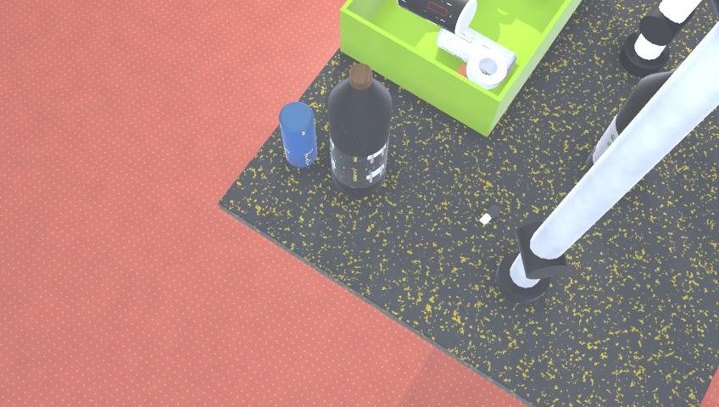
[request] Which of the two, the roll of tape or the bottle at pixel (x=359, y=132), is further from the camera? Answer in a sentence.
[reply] Of the two, the roll of tape and the bottle at pixel (x=359, y=132), the farther is the roll of tape.
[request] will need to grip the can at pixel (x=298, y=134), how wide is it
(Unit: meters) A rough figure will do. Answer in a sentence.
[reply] The can at pixel (x=298, y=134) is approximately 0.05 meters in width.
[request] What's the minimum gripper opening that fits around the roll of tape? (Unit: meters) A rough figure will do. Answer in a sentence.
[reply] The roll of tape is approximately 0.06 meters in width.
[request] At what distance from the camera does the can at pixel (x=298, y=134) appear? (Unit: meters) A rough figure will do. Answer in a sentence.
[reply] Along the camera's viewing axis, the can at pixel (x=298, y=134) is 1.15 meters out.
